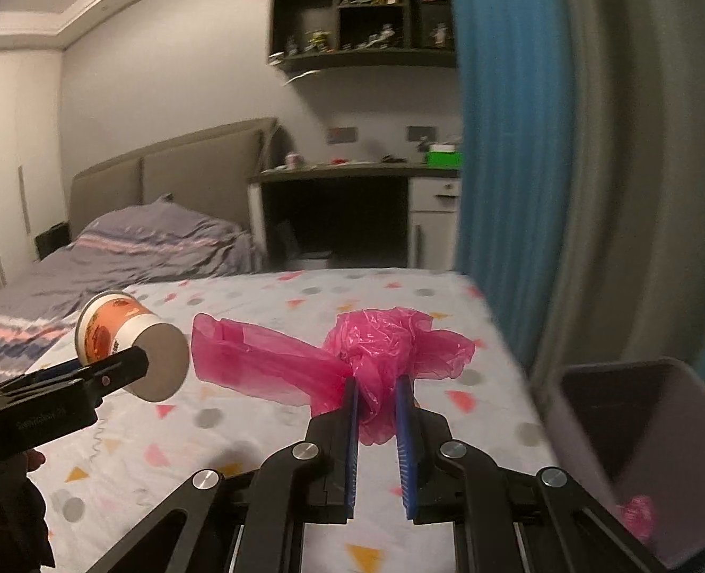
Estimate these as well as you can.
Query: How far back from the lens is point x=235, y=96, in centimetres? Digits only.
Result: 169.2
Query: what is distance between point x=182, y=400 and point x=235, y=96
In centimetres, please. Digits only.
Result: 196.6
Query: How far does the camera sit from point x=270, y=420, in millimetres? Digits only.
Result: 306
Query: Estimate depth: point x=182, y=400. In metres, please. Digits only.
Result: 0.330
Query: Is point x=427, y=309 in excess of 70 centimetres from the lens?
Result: No
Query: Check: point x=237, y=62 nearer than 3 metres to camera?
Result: Yes
